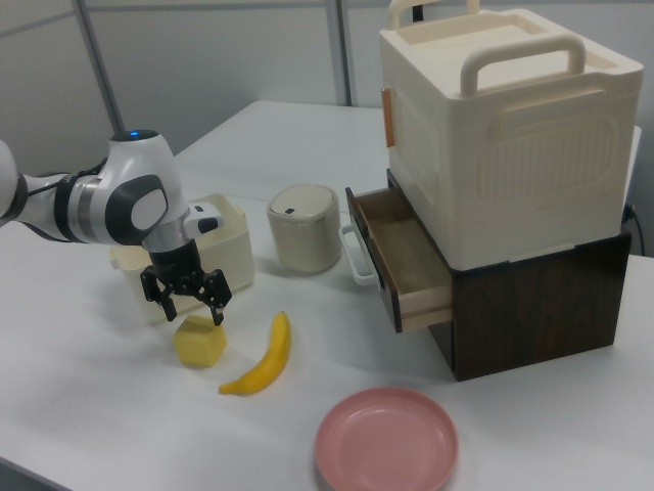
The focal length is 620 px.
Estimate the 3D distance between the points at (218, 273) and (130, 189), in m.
0.23
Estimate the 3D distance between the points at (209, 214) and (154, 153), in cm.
13.6
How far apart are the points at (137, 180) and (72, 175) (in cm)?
10.5
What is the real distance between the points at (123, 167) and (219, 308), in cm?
29.9
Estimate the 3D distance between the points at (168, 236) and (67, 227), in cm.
14.6
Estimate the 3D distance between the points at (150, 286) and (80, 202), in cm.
25.5
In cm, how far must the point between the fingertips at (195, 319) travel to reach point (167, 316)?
5.0
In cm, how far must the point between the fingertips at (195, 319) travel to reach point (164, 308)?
5.7
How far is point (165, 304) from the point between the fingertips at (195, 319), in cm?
5.8
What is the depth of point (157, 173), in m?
0.88
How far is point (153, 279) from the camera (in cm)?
104.1
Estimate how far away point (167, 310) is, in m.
1.06
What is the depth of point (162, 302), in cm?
105.4
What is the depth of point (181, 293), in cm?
102.9
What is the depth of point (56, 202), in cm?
84.0
